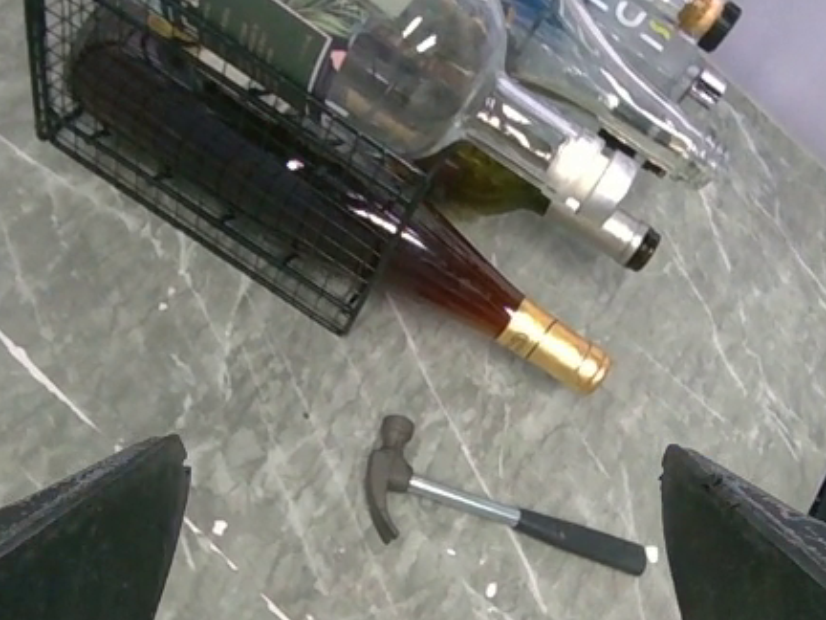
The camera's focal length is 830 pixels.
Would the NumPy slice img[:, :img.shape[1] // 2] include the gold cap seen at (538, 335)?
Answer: No
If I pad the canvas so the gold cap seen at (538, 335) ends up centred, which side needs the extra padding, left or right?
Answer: Right
